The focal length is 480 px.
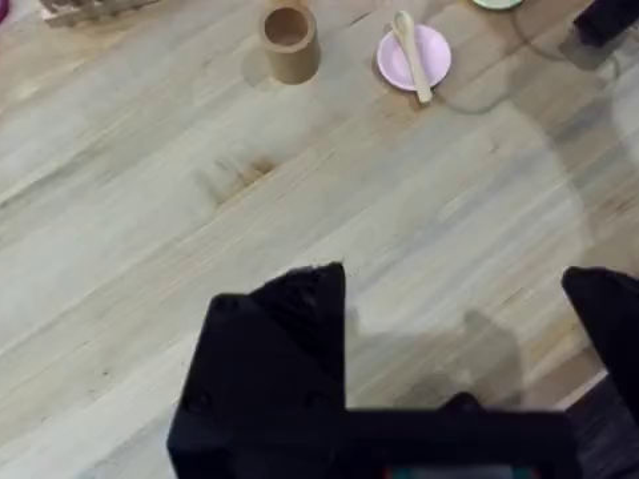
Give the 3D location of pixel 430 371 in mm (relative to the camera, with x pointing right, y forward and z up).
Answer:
(106, 453, -126)

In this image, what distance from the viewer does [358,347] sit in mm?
463

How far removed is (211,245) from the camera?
49.5 centimetres

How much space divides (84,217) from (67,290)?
0.248 feet

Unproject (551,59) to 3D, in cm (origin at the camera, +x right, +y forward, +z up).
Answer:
(25.4, 51.8, 19.7)

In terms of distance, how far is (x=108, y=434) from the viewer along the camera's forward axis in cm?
46.0

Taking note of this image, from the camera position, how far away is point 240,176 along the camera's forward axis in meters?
0.510

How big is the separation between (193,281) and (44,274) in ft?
0.492

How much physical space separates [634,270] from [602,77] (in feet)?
0.693

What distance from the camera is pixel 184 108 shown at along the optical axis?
1.744ft

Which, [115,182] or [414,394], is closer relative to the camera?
[414,394]

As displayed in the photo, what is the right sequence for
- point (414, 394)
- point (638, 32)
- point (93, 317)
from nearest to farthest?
point (414, 394) → point (93, 317) → point (638, 32)

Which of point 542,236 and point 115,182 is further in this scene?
point 115,182

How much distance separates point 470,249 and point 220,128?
290mm

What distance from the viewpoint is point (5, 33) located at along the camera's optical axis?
566 millimetres

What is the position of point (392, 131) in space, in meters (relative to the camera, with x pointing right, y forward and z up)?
(0.077, 0.511, 0.115)

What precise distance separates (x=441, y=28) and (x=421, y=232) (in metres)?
0.235

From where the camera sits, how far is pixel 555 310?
45.8cm

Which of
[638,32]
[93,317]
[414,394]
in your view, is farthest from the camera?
[638,32]

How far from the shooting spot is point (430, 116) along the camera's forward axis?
0.512 metres

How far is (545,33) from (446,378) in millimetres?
389

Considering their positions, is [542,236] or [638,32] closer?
[542,236]

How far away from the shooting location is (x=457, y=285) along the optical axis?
0.470 meters
